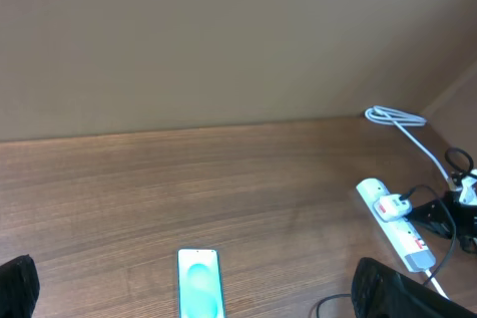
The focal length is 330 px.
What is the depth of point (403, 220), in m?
0.671
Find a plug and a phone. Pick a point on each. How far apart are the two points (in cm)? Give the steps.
Plug: at (394, 208), depth ~ 64.6 cm
Phone: at (202, 312), depth ~ 49.1 cm
Gap across the image ~ 40.8 cm
Depth gap = 64.6 - 49.1 = 15.5 cm
Straight-line distance = sqrt(gap across the image**2 + depth gap**2) = sqrt(40.8**2 + 15.5**2) = 43.6 cm
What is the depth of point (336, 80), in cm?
75.3
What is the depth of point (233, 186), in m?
0.659
